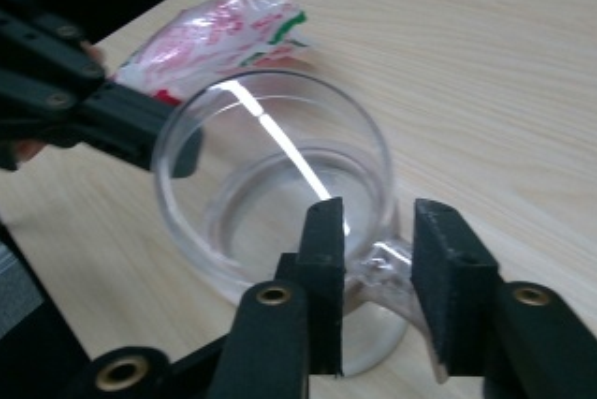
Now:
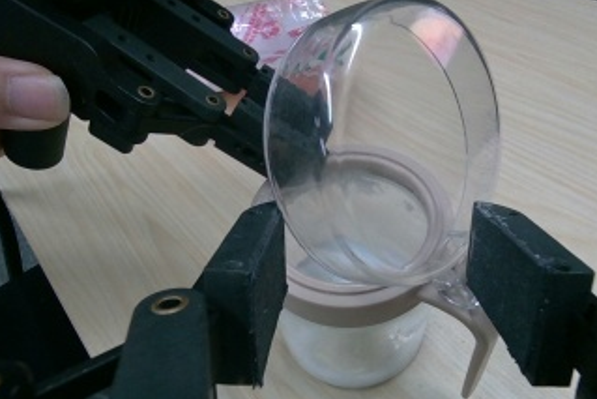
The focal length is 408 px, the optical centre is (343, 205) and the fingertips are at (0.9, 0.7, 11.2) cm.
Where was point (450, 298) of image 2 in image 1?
[384, 292]
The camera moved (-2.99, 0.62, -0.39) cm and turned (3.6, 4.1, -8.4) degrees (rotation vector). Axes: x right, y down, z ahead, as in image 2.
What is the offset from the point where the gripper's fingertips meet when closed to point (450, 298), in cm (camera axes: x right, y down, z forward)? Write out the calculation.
Match in image 1: (384, 292)
Lens distortion: small
Corrected for the turn = (384, 292) rotated by (-3.6, -4.1, 8.4) degrees = (340, 322)
Disparity in x = 340 − 450 = -110 px
Pixels from centre = 340 − 343 = -3 px
Depth = (focal length × move right − pixels from centre × move ahead) / disparity = (408 × (-2.99) − (-3) × (-0.39)) / (-110) = (-1219.92 − 1.17) / (-110) = -1221.09 / (-110) = 11.1 cm
Right of the camera = (x − centre x) × depth / focal length = (450 − 343) × 11.1 / 408 = 2.9 cm
Down from the camera = (y − centre y) × depth / focal length = (298 − 205) × 11.1 / 408 = 2.5 cm
Offset = (right, down, depth) − fingertips = (2.9, 2.5, 11.1) − (0.9, 0.7, 11.2) = (2.0, 1.8, -0.1) cm
Would closing now pinch that exact spot? maybe
